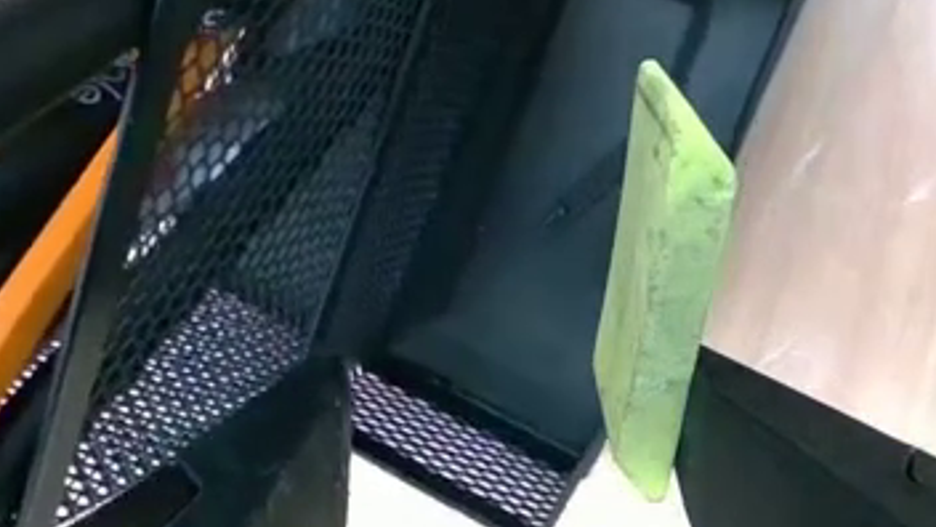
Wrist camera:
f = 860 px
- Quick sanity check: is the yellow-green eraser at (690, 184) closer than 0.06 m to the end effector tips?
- yep
